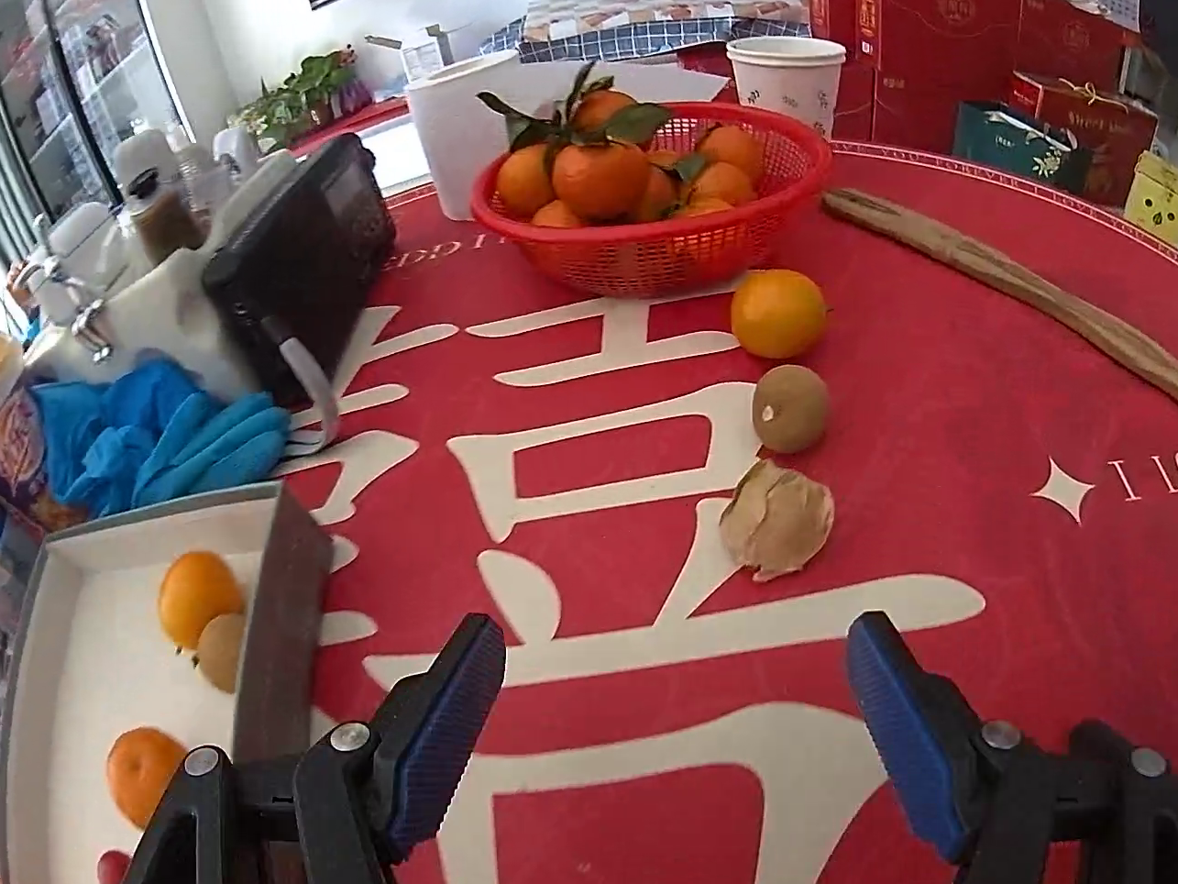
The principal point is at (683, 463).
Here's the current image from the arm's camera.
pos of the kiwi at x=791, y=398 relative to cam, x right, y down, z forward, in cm (3.6, -2.4, 16.9)
